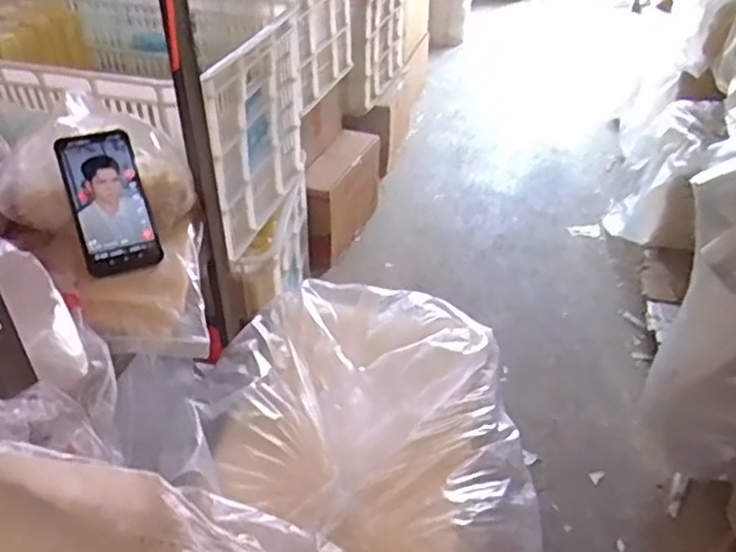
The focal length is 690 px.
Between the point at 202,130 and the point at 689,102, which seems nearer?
the point at 202,130

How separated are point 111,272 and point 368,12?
1.27 m

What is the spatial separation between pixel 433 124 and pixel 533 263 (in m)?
0.81

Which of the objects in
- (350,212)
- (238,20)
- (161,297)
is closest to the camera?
(161,297)

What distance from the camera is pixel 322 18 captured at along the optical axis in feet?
4.92

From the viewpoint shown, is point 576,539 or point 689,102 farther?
point 689,102

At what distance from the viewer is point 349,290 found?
1.04 meters

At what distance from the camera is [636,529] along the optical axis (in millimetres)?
1106

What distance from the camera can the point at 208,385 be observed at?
870 millimetres

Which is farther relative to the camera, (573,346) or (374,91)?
(374,91)

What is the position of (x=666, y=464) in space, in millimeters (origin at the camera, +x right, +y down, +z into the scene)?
(518, 329, 1187)

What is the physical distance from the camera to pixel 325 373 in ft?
3.05

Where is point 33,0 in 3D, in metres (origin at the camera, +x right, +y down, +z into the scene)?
(-0.607, -0.500, 1.251)

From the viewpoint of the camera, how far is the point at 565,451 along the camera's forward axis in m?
1.24

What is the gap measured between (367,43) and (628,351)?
101.4 cm

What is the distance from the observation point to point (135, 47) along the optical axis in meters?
1.37

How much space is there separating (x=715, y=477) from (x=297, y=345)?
725 millimetres

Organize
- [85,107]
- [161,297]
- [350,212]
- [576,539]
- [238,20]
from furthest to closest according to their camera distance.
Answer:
1. [350,212]
2. [238,20]
3. [576,539]
4. [85,107]
5. [161,297]

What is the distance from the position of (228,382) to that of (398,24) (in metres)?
1.47

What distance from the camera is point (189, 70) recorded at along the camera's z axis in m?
0.71

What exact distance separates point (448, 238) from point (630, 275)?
0.46 metres

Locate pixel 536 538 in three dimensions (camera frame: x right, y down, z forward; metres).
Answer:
(0.200, 0.312, 0.809)

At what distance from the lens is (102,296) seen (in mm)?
683
